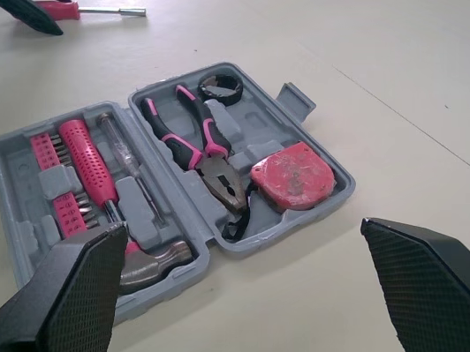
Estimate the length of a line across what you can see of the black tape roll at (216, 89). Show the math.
Physical span ≈ 4.4 cm
Edges: (198, 89), (242, 89)
Span in pixels = 242 − 198 = 44 px
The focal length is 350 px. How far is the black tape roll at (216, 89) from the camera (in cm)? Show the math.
Depth = focal length × physical span ÷ span in pixels = 350 × 4.4 ÷ 44 = 35.0 cm
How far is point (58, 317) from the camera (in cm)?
6.1
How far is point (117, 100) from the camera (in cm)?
36.4
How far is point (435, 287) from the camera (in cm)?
6.9
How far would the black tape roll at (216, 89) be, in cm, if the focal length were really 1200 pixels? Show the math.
Depth = focal length × physical span ÷ span in pixels = 1200 × 4.4 ÷ 44 = 120.0 cm
